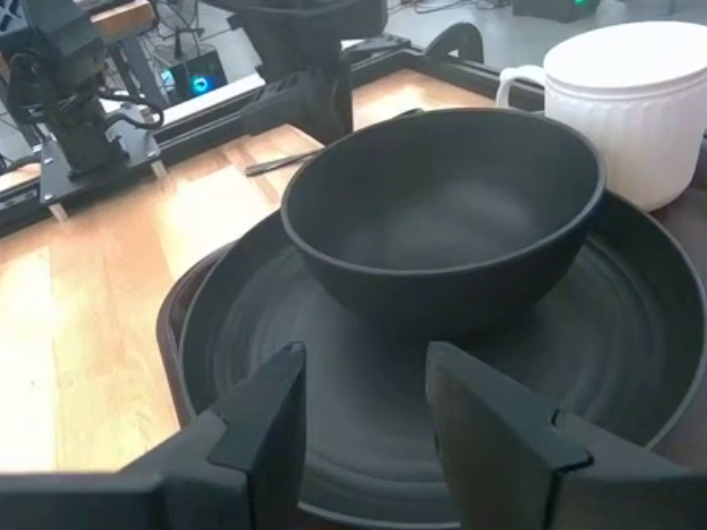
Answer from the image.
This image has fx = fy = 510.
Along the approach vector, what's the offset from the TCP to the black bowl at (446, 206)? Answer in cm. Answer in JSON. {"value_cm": 19.8}
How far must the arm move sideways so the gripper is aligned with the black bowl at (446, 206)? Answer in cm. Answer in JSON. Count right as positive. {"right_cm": 5.8}
